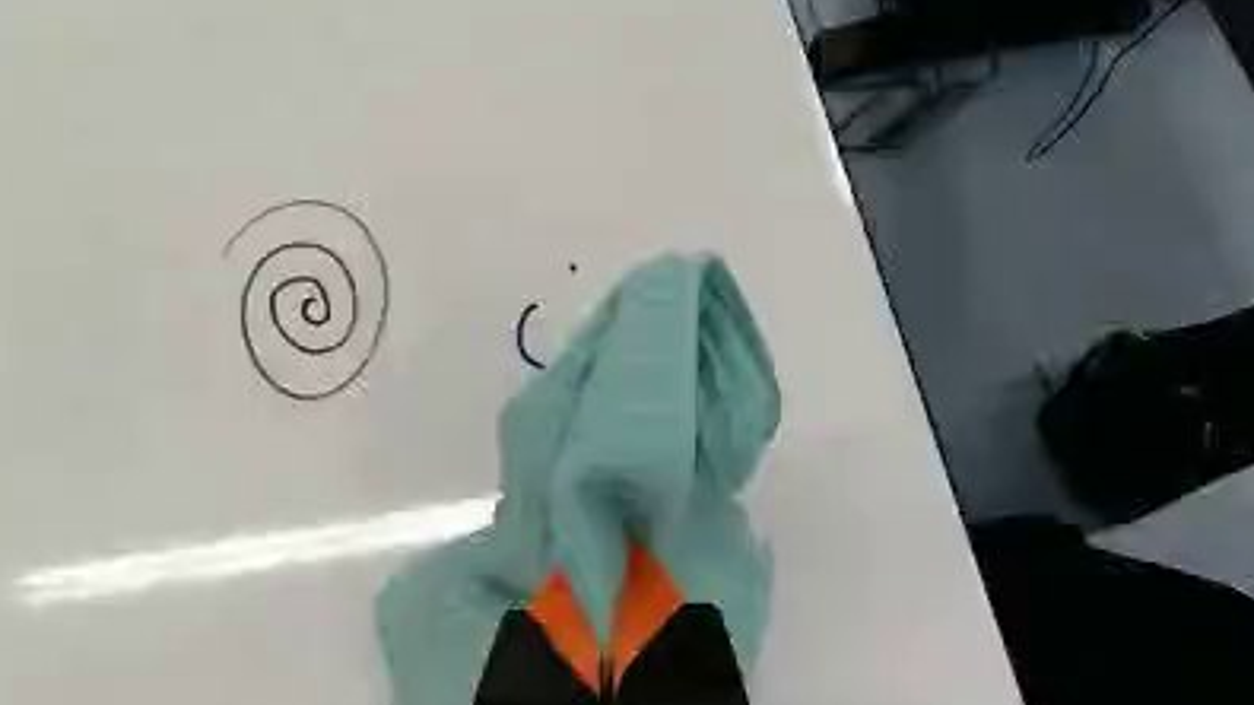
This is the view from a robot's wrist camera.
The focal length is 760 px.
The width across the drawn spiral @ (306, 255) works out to seven centimetres.
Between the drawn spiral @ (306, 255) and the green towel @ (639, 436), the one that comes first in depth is the green towel.
